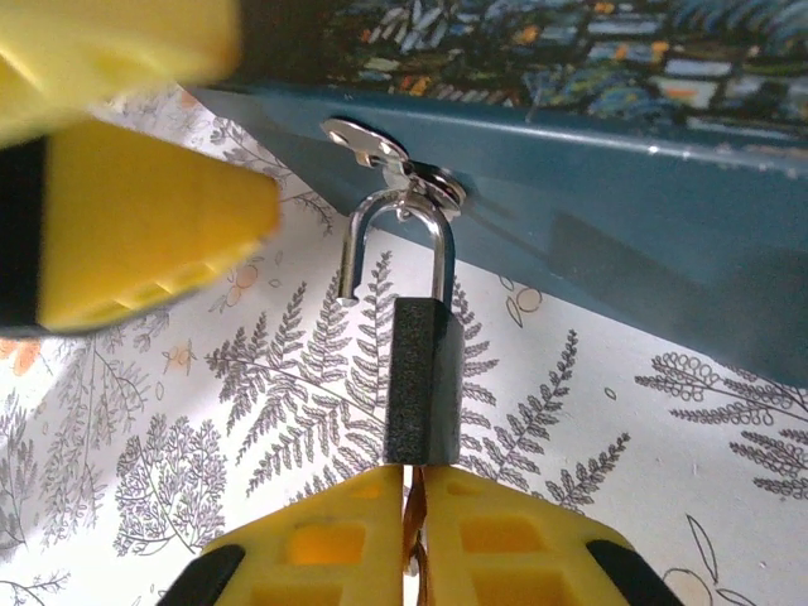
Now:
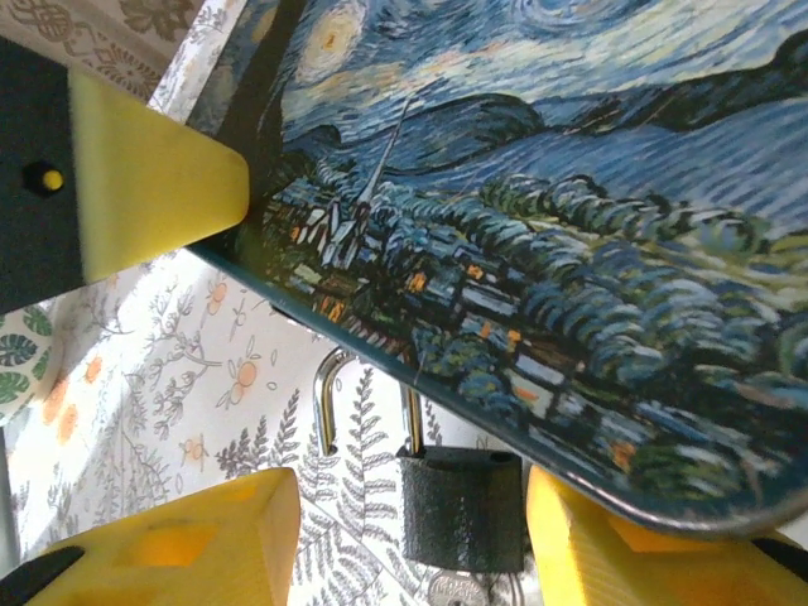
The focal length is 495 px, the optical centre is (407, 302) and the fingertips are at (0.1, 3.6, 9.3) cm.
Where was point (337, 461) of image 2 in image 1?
[348, 341]
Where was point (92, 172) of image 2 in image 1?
out of view
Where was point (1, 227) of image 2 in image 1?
out of view
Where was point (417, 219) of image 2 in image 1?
out of view
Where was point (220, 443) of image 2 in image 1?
[211, 345]
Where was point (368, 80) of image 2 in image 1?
out of view
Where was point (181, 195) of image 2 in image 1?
out of view
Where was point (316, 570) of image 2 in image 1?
[318, 449]
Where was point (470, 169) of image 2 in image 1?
out of view
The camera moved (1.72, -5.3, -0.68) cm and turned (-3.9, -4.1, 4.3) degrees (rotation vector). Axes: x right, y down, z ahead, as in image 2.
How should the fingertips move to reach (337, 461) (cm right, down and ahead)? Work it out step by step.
Same point in image 1: (348, 341)
Lens distortion: small
With the camera's turn undone = (348, 341) rotated by (3.9, 4.1, -4.3) degrees = (386, 310)
Shift in y = 310 - 461 = -151 px
Pixels from centre = 310 - 302 = 8 px
Depth = (focal length · move down - pixels from centre · move ahead) / shift = (495 · (-5.3) - 8 · (-0.68)) / (-151) = (-2623.5 - (-5.44)) / (-151) = -2618.06 / (-151) = 17.3 cm
Right of the camera = (x - centre x) · depth / focal length = (337 - 407) · 17.3 / 495 = -2.4 cm
Down from the camera = (y - centre y) · depth / focal length = (461 - 302) · 17.3 / 495 = 5.6 cm
Offset = (right, down, depth) - fingertips = (-2.4, 5.6, 17.3) - (0.1, 3.6, 9.3) = (-2.5, 2.0, 8.0) cm
If I closed now, would that point be between the fingertips? no
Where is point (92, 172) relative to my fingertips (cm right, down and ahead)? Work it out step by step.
Same point in image 1: out of view, so can't triangulate
Depth ≈ 8.2 cm
Right of the camera = (x - centre x) · depth / focal length = (92 - 407) · 8.2 / 495 = -5.2 cm
Down from the camera = (y - centre y) · depth / focal length = (172 - 302) · 8.2 / 495 = -2.2 cm
Offset = (right, down, depth) - fingertips = (-5.2, -2.2, 8.2) - (0.1, 3.6, 9.3) = (-5.3, -5.8, -1.1) cm
If I closed now, would that point be between the fingertips? no
